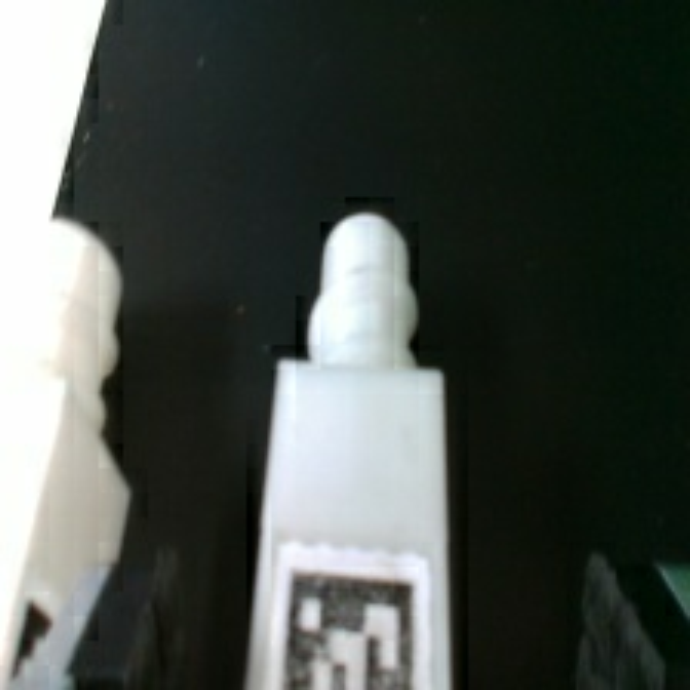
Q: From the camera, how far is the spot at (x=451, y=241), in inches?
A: The camera is 5.4 in from the spot at (x=451, y=241).
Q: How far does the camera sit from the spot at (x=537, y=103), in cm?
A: 15.5 cm or so.
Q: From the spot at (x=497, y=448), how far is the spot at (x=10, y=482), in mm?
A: Somewhere around 102 mm.
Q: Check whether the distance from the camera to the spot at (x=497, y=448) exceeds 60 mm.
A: Yes
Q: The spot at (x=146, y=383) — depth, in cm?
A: 12.5 cm or so.
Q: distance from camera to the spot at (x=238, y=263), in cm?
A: I'd estimate 13.7 cm.
